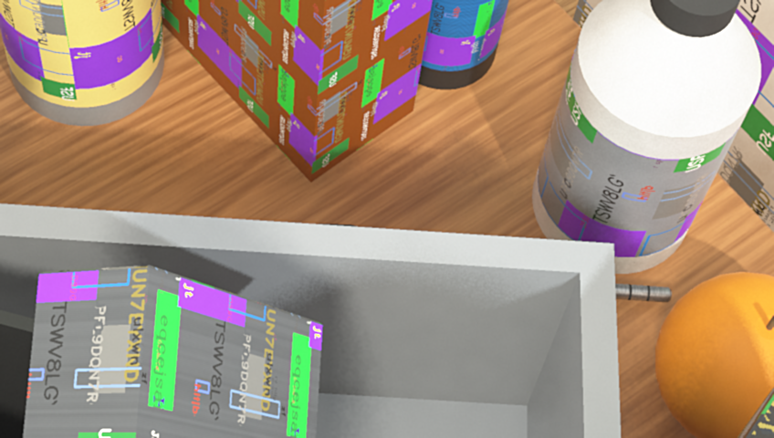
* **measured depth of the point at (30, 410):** 44.5 centimeters
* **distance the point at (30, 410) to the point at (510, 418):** 25.4 centimeters
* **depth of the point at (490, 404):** 65.5 centimeters
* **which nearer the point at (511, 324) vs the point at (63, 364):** the point at (63, 364)
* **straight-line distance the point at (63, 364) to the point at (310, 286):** 14.1 centimeters
